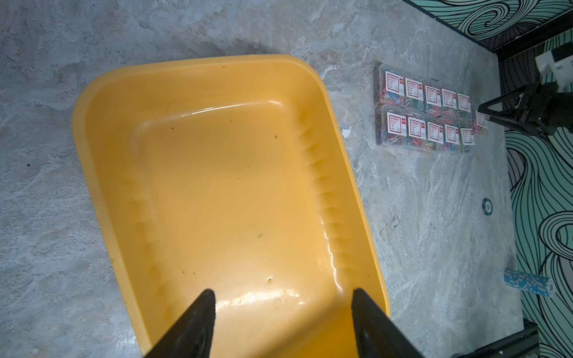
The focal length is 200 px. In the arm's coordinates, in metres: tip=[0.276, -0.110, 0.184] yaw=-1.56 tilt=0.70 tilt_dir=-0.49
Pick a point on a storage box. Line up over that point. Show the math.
Storage box: pixel (78, 124)
Going straight down, the gripper lands at: (231, 243)
Error right in the image ≈ -0.130 m
Error up in the image ≈ 0.101 m
Image right, in the arm's axes = (cos(yaw), sin(yaw)) = (cos(-1.56), sin(-1.56)) = (0.011, -1.000)
Image up, in the arm's axes = (-sin(yaw), cos(yaw)) = (1.000, 0.011)
Move = error right × image right + error up × image up = -0.130 × (0.011, -1.000) + 0.101 × (1.000, 0.011) = (0.100, 0.131) m
New position = tip + move = (0.276, -0.110) + (0.100, 0.131) = (0.376, 0.021) m
Distance to move = √(0.100² + 0.131²) = 0.165 m
Already lined up (within 0.02 m)? 0.165 ≥ 0.02, so no
